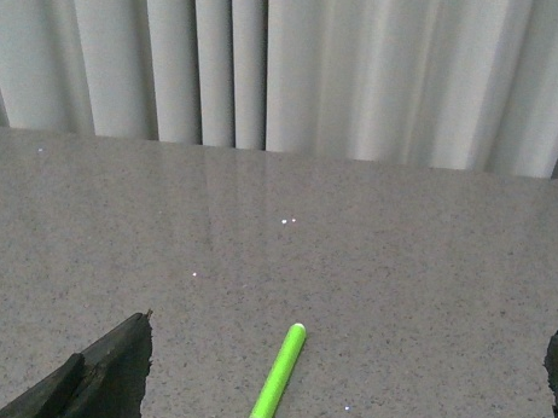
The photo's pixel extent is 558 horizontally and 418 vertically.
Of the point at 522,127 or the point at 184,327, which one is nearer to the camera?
the point at 184,327

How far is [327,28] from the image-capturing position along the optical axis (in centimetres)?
65.7

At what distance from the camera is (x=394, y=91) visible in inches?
26.80

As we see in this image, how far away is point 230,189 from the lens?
641mm

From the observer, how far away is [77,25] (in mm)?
685

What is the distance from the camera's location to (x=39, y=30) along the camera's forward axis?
2.391 feet

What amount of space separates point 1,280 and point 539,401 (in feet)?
1.606

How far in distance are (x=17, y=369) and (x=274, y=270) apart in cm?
23.9

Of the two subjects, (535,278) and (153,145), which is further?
(153,145)

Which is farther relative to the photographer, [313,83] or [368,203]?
[313,83]

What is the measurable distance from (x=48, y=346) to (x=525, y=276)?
46.1 cm

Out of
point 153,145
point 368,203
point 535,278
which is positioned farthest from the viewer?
point 153,145

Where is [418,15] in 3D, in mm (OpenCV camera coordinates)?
(184, -255, 634)

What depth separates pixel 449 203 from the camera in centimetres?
62.2

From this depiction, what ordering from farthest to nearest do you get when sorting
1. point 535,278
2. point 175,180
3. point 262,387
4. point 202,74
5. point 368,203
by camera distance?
1. point 202,74
2. point 175,180
3. point 368,203
4. point 535,278
5. point 262,387

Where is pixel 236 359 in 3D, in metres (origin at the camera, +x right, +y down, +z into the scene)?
(-0.035, 0.123, 0.390)

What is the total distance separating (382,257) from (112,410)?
454 mm

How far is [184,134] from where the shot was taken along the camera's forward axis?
76.2 cm

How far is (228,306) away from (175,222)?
161mm

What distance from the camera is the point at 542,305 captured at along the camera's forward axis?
0.452 meters

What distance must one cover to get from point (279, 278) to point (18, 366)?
0.235 metres

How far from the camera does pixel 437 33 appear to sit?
25.48 inches

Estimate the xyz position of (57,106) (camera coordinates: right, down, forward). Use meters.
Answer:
(-0.354, -0.163, 0.793)
